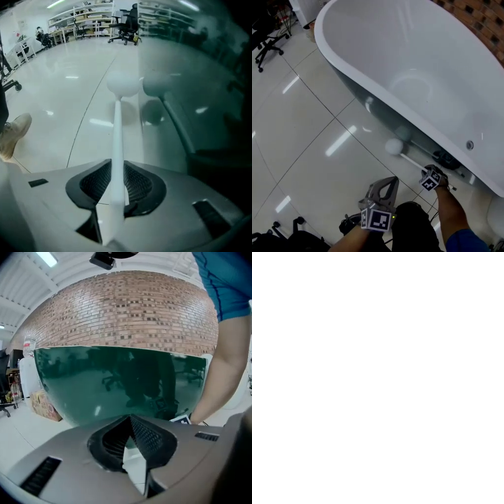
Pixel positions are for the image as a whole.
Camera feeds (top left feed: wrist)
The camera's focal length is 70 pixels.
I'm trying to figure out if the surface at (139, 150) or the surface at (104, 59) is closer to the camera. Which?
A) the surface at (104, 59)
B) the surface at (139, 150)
B)
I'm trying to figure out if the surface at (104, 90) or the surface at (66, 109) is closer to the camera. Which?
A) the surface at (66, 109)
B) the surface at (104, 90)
A)
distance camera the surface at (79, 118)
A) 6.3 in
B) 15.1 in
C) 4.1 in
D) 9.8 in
D)
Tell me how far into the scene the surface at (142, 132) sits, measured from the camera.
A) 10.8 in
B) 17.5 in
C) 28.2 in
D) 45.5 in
A)
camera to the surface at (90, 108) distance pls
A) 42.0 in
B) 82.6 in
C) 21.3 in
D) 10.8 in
D)
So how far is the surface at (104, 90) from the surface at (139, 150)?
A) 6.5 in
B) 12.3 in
B)
